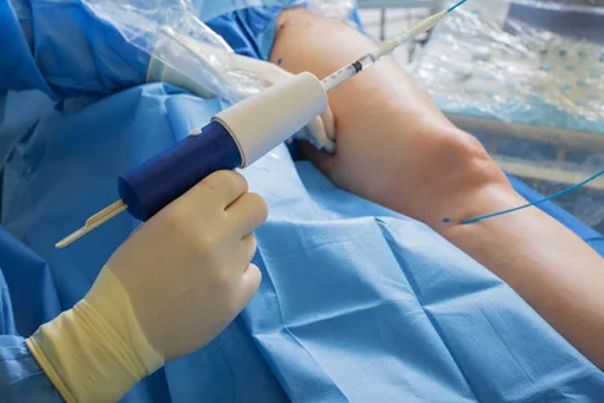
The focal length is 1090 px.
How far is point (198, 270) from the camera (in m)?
0.822
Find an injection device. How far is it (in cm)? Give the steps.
Location: (233, 139)
Endpoints: (56, 244), (443, 14)
Size in pixels = sqrt((443 - 56)^2 + (244 - 14)^2) = 450 px
Actual size: about 33.7 cm
Depth = focal length * actual size / size in pixels = 1090 * 33.7 / 450 = 81.6 cm
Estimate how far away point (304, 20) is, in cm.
122.6
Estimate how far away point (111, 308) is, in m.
0.816
